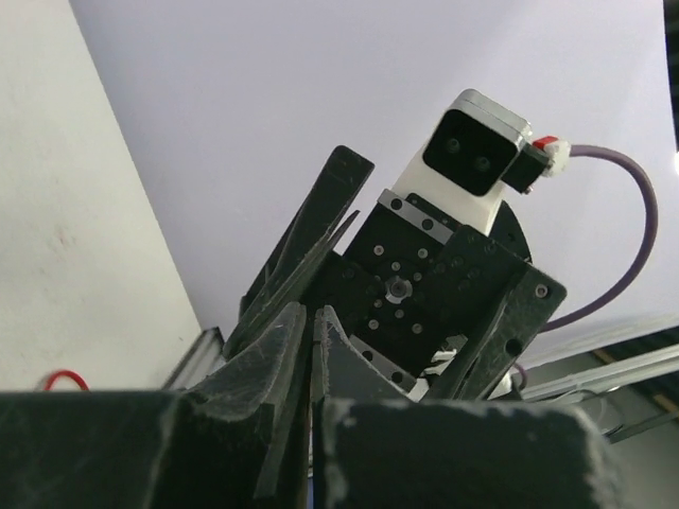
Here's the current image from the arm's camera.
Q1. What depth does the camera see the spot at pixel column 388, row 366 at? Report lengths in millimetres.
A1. Approx. 253 mm.

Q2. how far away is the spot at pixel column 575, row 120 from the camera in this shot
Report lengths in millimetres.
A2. Approx. 817 mm.

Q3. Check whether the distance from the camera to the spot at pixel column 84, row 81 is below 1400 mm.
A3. Yes.

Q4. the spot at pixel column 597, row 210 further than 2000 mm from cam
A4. No.

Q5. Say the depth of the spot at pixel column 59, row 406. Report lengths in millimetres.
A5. Approx. 33 mm.

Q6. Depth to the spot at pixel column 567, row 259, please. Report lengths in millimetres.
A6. Approx. 891 mm.

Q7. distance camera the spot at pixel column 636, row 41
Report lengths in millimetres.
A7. Approx. 790 mm.

